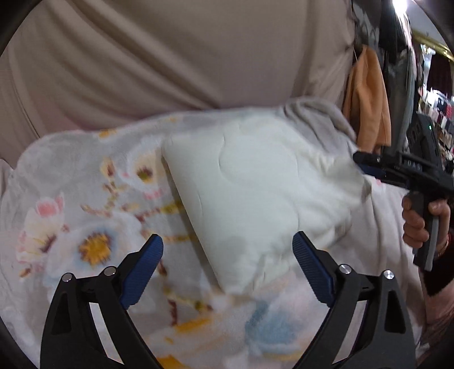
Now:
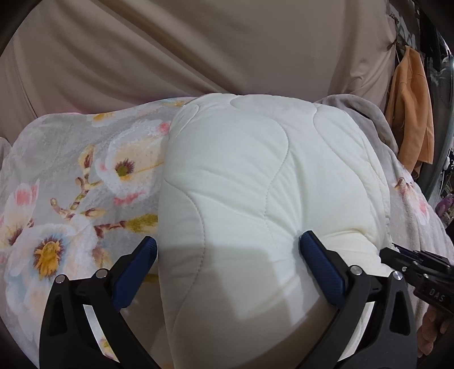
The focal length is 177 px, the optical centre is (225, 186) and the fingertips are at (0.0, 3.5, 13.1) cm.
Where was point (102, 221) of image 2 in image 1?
[140, 211]
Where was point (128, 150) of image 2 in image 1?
[144, 160]
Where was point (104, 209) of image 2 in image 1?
[138, 203]
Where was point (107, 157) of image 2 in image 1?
[127, 167]
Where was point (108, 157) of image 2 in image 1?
[129, 167]
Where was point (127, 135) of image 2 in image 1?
[140, 148]
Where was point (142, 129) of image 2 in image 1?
[151, 142]
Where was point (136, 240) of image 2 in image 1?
[172, 220]
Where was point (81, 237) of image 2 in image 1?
[126, 225]
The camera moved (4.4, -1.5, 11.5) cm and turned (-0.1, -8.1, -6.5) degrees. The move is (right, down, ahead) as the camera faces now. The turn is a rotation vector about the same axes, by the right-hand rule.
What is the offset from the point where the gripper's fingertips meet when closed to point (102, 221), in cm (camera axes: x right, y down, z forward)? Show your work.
In image 1: (140, 211)
Lens distortion: too large to triangulate
Depth: about 17.8 cm
Right of the camera: about -15.2 cm
Down from the camera: about 4.3 cm
From the fingertips = (right, down, depth) - fingertips = (-15.2, 4.3, 17.8) - (0.0, 3.5, 13.1) = (-15.2, 0.8, 4.7) cm
Is that point where the fingertips would close? no
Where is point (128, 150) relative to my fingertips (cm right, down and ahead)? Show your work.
In image 1: (144, 160)
Lens distortion: too large to triangulate
Depth: about 25.5 cm
Right of the camera: about -15.9 cm
Down from the camera: about -5.9 cm
From the fingertips = (right, down, depth) - fingertips = (-15.9, -5.9, 25.5) - (0.0, 3.5, 13.1) = (-15.9, -9.4, 12.4) cm
Is that point where the fingertips would close? no
